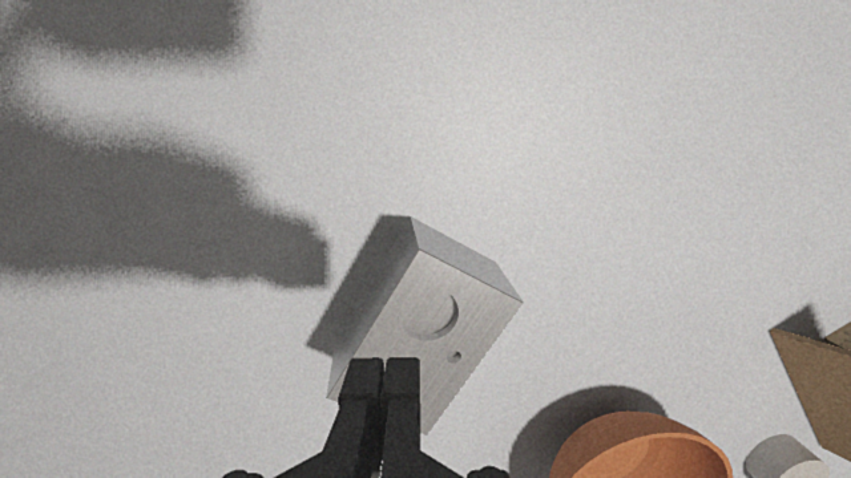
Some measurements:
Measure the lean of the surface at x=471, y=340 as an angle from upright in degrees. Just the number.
90
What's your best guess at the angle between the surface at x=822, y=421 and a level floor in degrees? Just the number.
72
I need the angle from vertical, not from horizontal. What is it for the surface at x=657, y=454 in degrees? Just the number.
50
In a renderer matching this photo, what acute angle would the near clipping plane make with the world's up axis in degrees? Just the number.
69
